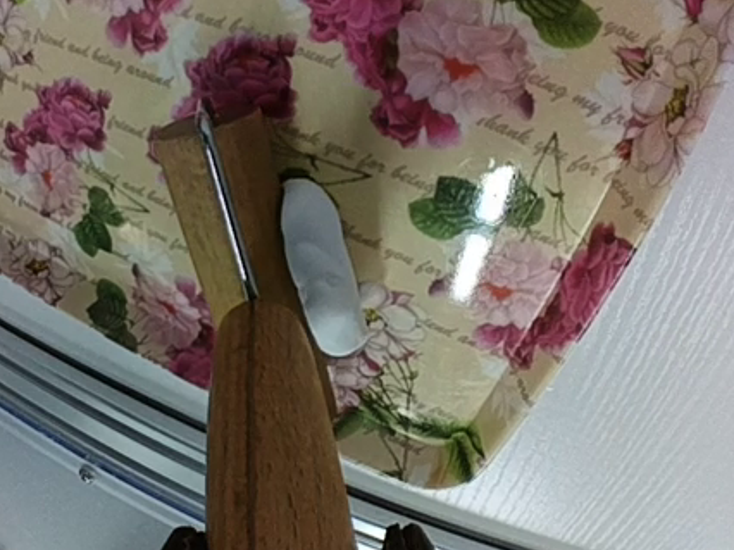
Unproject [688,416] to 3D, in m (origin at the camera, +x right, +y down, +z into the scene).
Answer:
(0.108, 0.048, 0.177)

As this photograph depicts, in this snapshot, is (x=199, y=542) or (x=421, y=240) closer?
(x=199, y=542)

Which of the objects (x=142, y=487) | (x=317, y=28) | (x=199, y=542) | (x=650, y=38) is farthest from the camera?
(x=142, y=487)

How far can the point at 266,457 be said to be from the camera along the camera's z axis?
10.3 centimetres

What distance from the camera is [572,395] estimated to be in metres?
0.187

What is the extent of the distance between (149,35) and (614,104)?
13.1cm

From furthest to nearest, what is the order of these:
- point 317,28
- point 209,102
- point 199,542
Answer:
point 209,102 → point 317,28 → point 199,542

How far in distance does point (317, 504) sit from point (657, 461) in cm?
14.9

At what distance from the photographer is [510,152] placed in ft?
0.485

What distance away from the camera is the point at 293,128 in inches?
6.35

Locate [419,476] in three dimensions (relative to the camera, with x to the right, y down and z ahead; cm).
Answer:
(2.1, 7.7, 21.8)

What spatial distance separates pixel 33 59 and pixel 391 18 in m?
0.128

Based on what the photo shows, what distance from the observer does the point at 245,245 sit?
0.468ft

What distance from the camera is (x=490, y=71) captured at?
0.138 metres

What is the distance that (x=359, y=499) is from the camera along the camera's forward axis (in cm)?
25.2

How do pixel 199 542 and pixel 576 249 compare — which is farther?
pixel 576 249

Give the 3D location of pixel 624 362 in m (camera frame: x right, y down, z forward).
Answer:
(0.081, 0.028, 0.174)

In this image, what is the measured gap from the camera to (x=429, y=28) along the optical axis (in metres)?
0.136

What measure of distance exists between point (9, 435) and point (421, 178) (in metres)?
0.332

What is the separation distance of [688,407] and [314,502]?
0.139 meters

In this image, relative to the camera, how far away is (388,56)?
0.143 metres

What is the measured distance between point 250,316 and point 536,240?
0.079 metres
